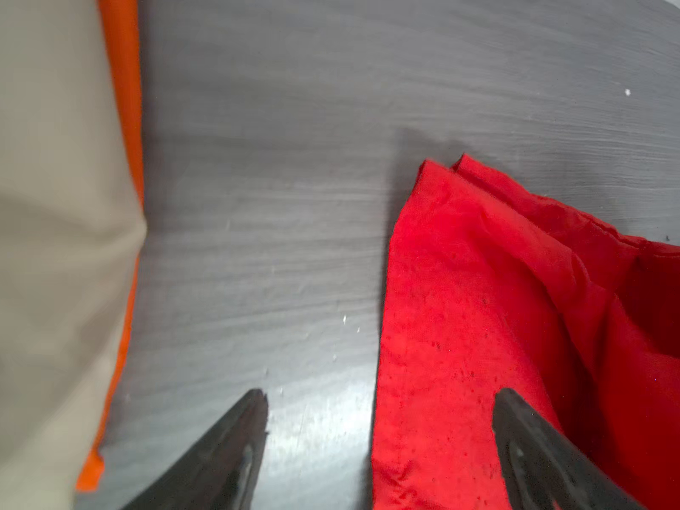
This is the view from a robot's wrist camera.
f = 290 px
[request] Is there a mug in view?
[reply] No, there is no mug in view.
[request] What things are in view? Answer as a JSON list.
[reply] ["red cloth", "beige item with orange edge", "grey surface", "two dark gripper fingers"]
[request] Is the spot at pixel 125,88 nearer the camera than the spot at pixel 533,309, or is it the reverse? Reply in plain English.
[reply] Out of the spot at pixel 125,88 and the spot at pixel 533,309, closest to the camera is the spot at pixel 125,88.
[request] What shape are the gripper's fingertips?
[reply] The gripper's fingertips are rounded.
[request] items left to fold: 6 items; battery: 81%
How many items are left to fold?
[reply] There are 6 items left to fold.
